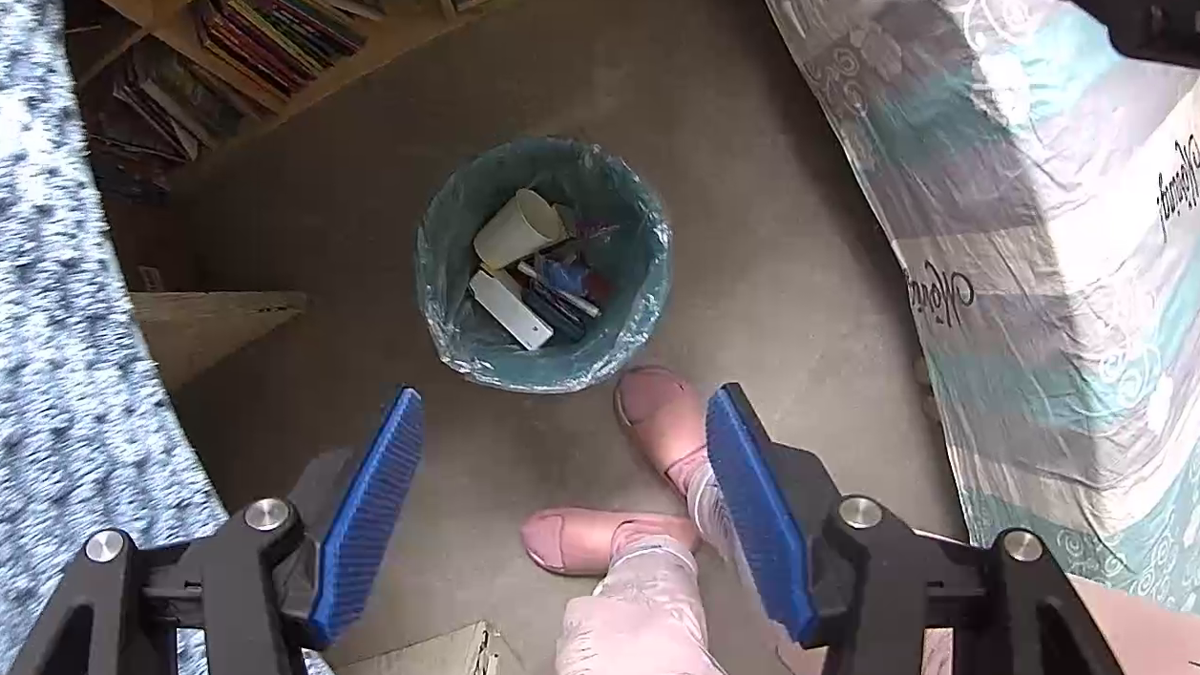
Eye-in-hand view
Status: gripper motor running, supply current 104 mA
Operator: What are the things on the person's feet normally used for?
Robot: They are worn to keep the feet covered and comfortable indoors.
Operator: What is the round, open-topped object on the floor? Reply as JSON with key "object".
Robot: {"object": "trash bin"}
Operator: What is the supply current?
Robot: 104 mA
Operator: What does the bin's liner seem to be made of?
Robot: It seems to be made of thin plastic.
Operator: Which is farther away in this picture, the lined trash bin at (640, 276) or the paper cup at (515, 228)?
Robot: paper cup
